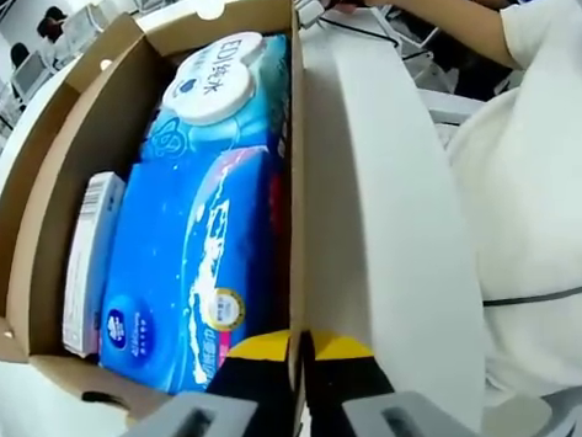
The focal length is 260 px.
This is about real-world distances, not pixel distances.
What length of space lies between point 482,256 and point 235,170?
0.620 feet

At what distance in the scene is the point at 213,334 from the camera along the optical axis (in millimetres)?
105

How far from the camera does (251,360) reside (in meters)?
0.08

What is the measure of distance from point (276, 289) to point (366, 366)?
0.231 feet

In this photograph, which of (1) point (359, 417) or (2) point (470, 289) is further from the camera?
(2) point (470, 289)

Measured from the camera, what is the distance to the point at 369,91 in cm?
22.6

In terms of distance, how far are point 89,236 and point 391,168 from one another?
22.4 centimetres

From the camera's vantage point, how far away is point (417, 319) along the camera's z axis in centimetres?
14.5

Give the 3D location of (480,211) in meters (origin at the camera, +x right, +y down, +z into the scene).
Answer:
(0.156, -0.006, 0.172)

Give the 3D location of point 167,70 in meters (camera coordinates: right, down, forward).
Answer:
(-0.135, -0.162, 0.229)

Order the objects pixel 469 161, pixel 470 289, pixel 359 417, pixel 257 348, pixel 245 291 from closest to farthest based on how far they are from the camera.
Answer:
1. pixel 359 417
2. pixel 257 348
3. pixel 245 291
4. pixel 470 289
5. pixel 469 161

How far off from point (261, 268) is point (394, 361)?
104mm

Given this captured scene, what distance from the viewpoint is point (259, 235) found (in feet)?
0.43

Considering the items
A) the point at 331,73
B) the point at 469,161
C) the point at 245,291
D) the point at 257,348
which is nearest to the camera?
the point at 257,348

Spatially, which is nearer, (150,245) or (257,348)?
(257,348)

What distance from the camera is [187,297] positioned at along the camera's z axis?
0.11 m

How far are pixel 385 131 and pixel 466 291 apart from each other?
0.14 meters

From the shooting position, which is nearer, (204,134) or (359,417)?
(359,417)

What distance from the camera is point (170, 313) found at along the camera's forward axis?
0.11 m

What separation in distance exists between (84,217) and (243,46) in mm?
180

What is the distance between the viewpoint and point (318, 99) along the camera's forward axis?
0.751ft

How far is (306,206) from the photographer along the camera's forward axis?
0.19 meters

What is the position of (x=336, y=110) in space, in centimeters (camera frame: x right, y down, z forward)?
(4.1, -9.9, 22.0)
